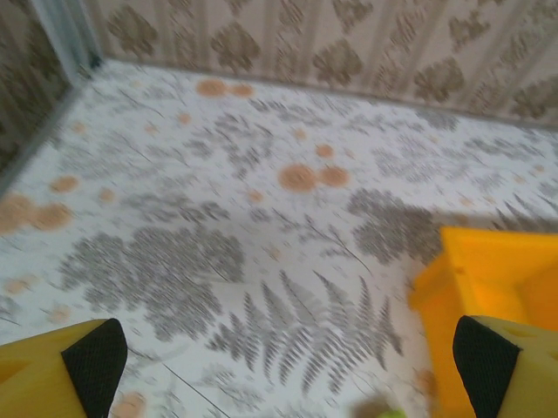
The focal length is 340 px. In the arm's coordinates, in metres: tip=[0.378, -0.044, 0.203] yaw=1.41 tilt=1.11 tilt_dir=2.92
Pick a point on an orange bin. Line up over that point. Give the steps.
Orange bin: pixel (499, 274)
Spot straight below the gripper: (258, 415)
Error right in the picture ~ 0.210 m
Error up in the picture ~ 0.107 m
Picture right, in the arm's axes = (cos(yaw), sin(yaw)) = (cos(1.41), sin(1.41)) = (0.160, 0.987)
Picture up, in the arm's axes = (-sin(yaw), cos(yaw)) = (-0.987, 0.160)
Move = error right * picture right + error up * picture up = 0.210 * (0.160, 0.987) + 0.107 * (-0.987, 0.160) = (-0.072, 0.224) m
New position = tip + move = (0.378, -0.044) + (-0.072, 0.224) = (0.306, 0.180) m
Distance to move = sqrt((-0.072)**2 + 0.224**2) = 0.235 m
Lined up before moving (within 0.02 m)? 0.235 >= 0.02, so no
